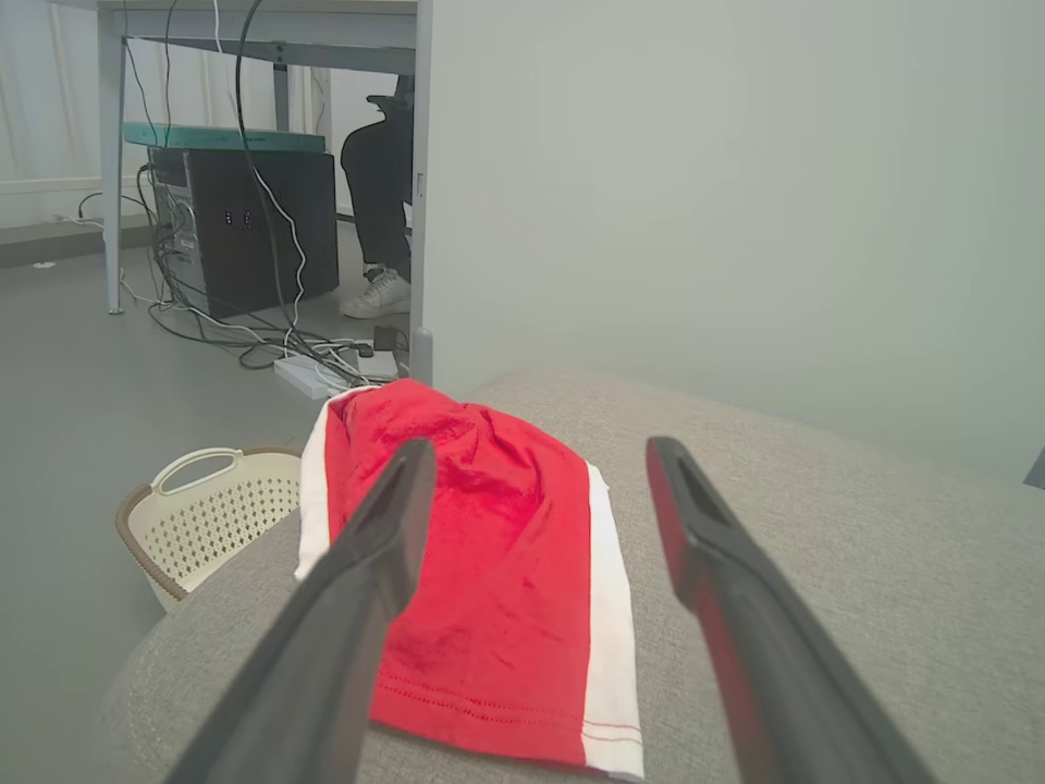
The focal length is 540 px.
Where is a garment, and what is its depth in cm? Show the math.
Position in the image: (375, 159)
Edges: (375, 264), (377, 123)
Size in pixels = √((377 − 375)² + (264 − 123)²) = 141 px
Real size ≈ 40.8 cm
Depth = focal length × real size / size in pixels = 540 × 40.8 / 141 = 156.3 cm
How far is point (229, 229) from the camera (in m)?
1.549
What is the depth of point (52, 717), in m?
0.590
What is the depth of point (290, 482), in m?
0.812
